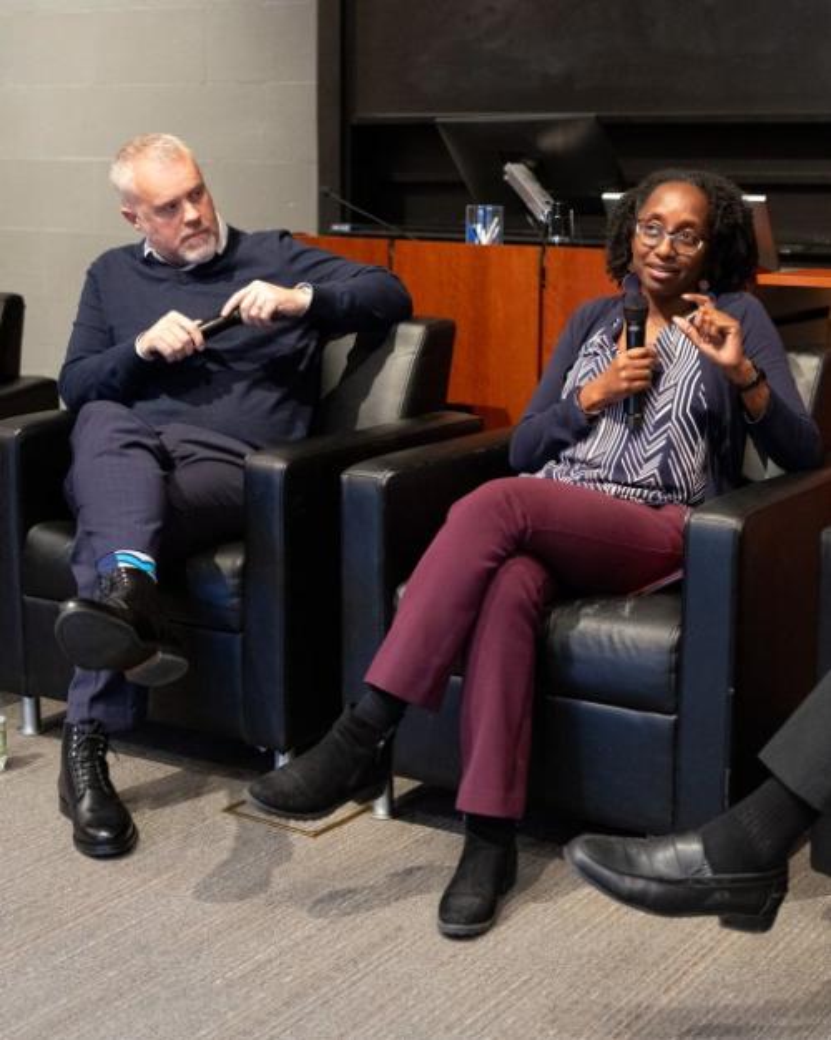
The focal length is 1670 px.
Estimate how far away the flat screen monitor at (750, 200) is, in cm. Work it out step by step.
Endpoints: (606, 219), (771, 222)
Actual size ≈ 36.1 cm
Apparent size = √((771 − 606)² + (222 − 219)²) = 165 px
Depth = focal length × actual size ÷ apparent size = 1670 × 36.1 ÷ 165 = 365.4 cm
